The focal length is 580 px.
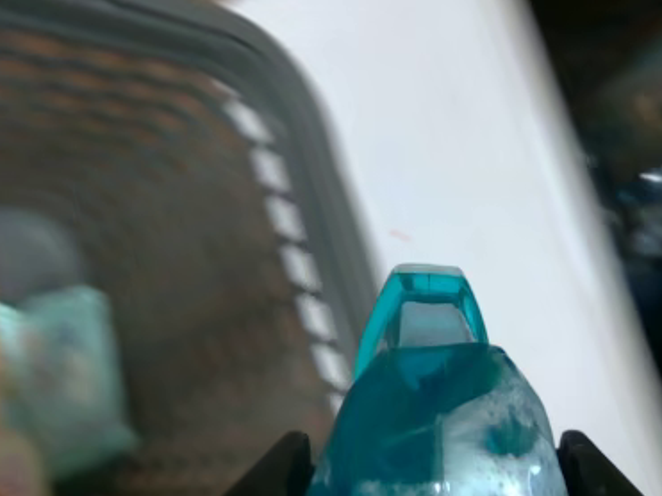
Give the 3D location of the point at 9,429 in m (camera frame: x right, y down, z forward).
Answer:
(-0.205, 0.118, 0.404)

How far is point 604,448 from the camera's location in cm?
56.0

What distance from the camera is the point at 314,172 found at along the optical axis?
14.35 inches

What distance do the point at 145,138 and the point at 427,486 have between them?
14.45 inches

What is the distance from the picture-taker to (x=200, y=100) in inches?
14.47

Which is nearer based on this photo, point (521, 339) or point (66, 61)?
point (66, 61)

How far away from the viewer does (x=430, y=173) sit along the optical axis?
616 mm

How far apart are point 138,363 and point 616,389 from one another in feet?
1.453

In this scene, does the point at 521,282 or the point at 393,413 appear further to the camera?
the point at 521,282

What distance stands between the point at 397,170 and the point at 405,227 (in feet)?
0.209

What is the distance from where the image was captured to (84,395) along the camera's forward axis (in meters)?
0.452

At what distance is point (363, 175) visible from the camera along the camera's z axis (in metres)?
0.663

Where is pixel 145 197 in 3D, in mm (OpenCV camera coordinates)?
(-128, -35, 432)

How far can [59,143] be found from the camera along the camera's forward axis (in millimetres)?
384

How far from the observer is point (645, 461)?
1.773 feet

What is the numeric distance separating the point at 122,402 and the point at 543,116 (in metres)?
0.456

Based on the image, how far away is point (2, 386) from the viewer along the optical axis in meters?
0.412

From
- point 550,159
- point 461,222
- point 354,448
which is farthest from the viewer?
point 461,222

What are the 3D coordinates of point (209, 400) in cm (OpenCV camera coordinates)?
(-8.6, 11.0, 43.2)

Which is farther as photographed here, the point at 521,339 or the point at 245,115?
the point at 521,339

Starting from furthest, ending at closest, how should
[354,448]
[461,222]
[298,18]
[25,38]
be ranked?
1. [298,18]
2. [461,222]
3. [25,38]
4. [354,448]

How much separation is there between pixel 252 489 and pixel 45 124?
0.334m

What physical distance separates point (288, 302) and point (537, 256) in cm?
30.1
